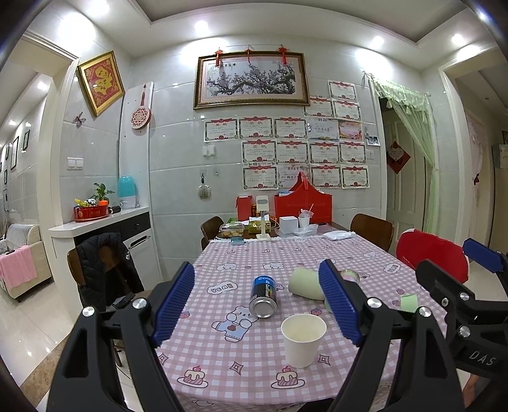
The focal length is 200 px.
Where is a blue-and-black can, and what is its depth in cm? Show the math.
Pixel: (263, 295)
Endpoints: (250, 297), (276, 297)
Apparent span = 276 - 250 = 26 px
True span ≈ 5.8 cm
Distance from the camera = focal length × true span / apparent span = 200 × 5.8 / 26 = 44.6 cm
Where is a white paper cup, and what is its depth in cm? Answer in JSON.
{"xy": [302, 331], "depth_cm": 30.1}
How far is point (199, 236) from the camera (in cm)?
162.3
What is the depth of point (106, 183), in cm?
133.7
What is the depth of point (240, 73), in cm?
140.4
